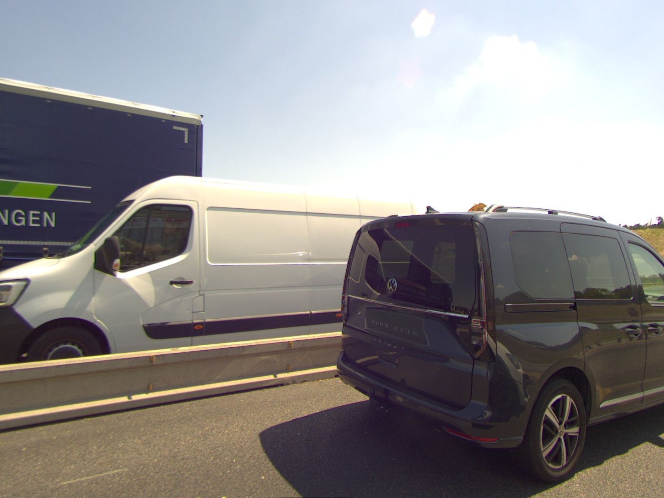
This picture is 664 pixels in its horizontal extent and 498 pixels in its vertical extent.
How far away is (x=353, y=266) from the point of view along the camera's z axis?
2.05 metres

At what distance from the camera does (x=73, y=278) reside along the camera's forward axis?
4.98 metres

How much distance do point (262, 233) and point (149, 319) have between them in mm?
1682

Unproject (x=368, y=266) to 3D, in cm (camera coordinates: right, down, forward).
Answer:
(19, 9, 212)

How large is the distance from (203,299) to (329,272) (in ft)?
10.5

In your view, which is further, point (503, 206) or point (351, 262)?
point (503, 206)

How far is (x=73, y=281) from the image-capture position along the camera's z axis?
188 inches

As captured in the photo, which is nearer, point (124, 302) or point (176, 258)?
point (124, 302)

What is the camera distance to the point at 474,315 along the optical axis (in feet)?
8.24

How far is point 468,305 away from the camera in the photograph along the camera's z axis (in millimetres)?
2366

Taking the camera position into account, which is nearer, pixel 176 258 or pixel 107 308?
pixel 107 308

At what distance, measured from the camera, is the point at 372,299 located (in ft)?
6.61

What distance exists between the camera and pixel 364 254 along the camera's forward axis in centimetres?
206

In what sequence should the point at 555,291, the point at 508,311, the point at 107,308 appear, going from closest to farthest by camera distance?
1. the point at 508,311
2. the point at 555,291
3. the point at 107,308

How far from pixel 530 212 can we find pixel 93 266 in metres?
4.76

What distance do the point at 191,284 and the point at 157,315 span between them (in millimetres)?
551

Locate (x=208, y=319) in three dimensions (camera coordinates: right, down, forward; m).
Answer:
(-1.50, 0.82, 4.91)

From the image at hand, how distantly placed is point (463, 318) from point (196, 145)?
687cm

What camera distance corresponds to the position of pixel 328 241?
207 centimetres

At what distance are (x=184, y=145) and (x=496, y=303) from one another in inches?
265

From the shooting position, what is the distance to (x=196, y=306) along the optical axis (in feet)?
16.0

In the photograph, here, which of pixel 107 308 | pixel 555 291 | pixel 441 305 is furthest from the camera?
pixel 107 308

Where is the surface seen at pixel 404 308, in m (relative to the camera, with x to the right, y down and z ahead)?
(0.36, 0.29, 2.05)
